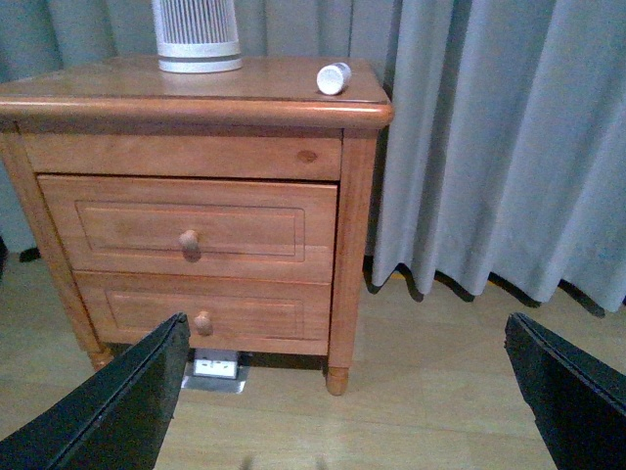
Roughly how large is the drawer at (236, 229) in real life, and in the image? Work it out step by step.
Physical span ≈ 38.0 cm
Opposite edges: (55, 223), (334, 233)
Apparent span = √((334 − 55)² + (233 − 223)²) = 279 px
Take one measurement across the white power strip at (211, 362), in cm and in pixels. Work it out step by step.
Physical span ≈ 8.3 cm
Opposite edges: (194, 361), (238, 365)
Apparent span = √((238 − 194)² + (365 − 361)²) = 44 px
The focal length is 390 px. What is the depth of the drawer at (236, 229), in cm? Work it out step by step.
Depth = focal length × physical span / apparent span = 390 × 38.0 / 279 = 53.1 cm
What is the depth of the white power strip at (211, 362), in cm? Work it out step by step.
Depth = focal length × physical span / apparent span = 390 × 8.3 / 44 = 73.6 cm
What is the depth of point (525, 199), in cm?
80.3
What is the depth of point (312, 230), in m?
0.509
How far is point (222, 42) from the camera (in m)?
0.582
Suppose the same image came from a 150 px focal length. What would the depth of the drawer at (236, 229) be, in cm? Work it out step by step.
Depth = focal length × physical span / apparent span = 150 × 38.0 / 279 = 20.4 cm
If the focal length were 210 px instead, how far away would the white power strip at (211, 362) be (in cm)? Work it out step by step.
Depth = focal length × physical span / apparent span = 210 × 8.3 / 44 = 39.6 cm
